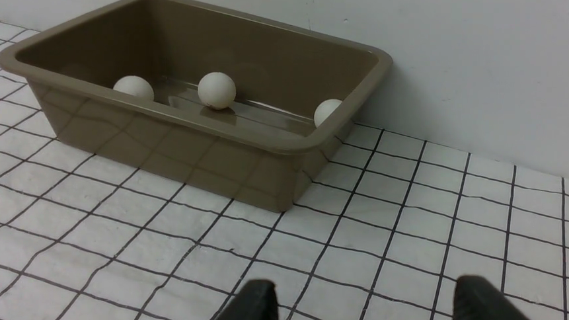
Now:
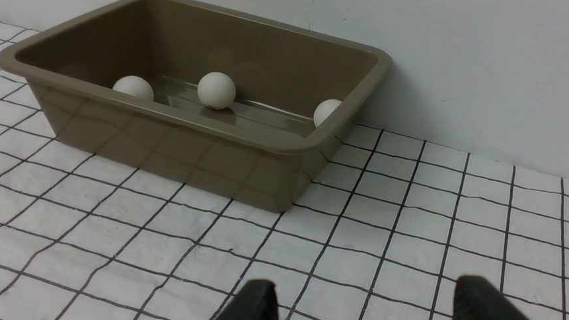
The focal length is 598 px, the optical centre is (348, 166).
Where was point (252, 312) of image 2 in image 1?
on the gripper
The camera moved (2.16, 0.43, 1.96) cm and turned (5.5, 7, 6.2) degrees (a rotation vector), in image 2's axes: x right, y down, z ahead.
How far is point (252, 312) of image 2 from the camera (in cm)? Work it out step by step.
Same point in image 1: it moves with the camera, so can't triangulate
Depth by eye ≈ 10.0 cm
